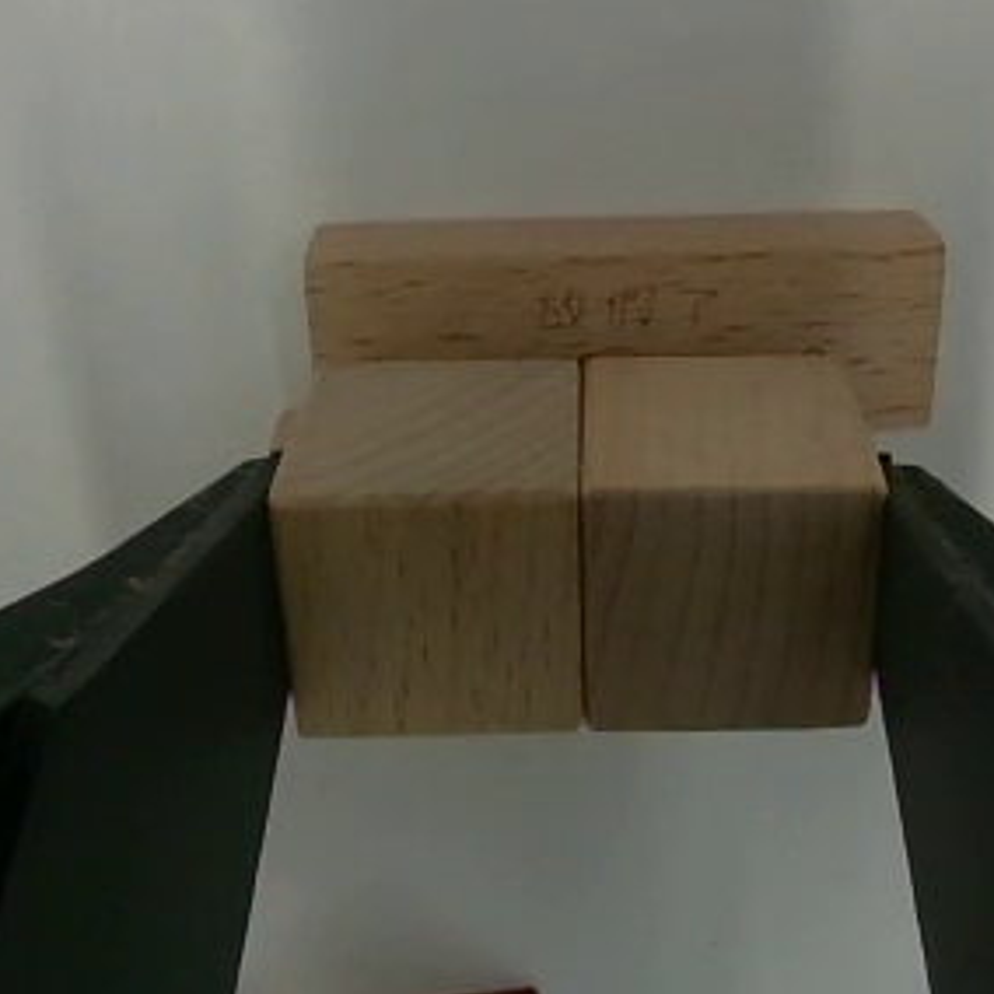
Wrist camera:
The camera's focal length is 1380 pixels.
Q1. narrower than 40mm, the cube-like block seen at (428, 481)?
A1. Yes

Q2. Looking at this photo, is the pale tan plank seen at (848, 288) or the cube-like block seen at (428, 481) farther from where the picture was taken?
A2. pale tan plank

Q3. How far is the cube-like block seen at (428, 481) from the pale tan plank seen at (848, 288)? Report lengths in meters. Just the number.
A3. 0.057

